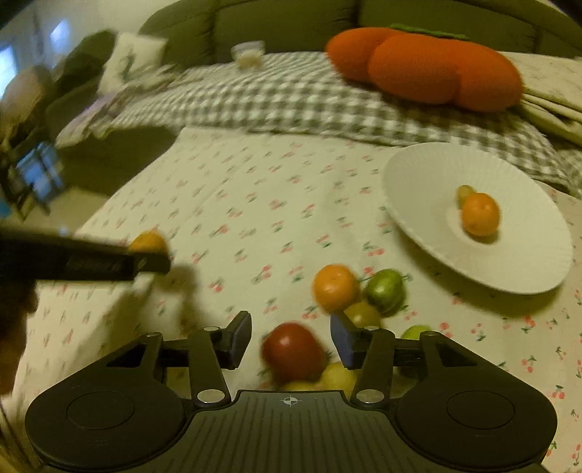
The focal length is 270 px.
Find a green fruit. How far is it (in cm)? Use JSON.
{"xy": [385, 288], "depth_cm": 17.9}
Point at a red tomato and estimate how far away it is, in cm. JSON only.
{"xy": [294, 353], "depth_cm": 14.8}
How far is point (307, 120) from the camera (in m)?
0.37
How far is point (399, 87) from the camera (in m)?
0.30
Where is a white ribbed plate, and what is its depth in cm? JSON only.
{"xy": [435, 168], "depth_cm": 25.9}
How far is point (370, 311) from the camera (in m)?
0.17
